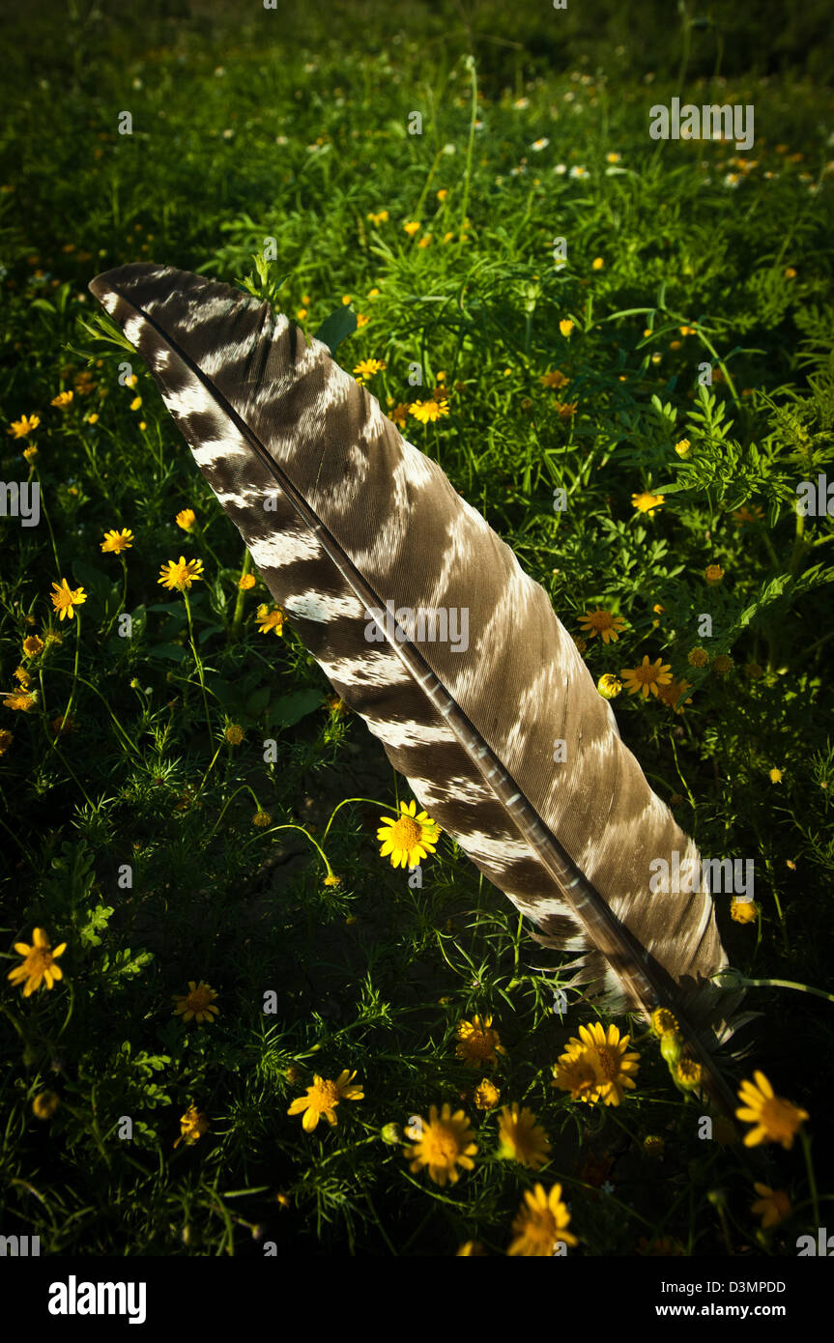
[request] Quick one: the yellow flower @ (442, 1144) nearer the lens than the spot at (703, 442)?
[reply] Yes
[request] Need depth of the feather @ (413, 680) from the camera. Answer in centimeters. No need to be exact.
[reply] 22 cm
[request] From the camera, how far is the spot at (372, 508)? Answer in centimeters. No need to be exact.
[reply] 24 cm
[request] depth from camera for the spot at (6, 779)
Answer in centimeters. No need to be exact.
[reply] 28 cm
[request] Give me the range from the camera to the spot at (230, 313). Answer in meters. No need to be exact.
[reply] 0.26 m
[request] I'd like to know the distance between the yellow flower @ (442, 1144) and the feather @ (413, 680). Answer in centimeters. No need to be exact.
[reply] 12 cm
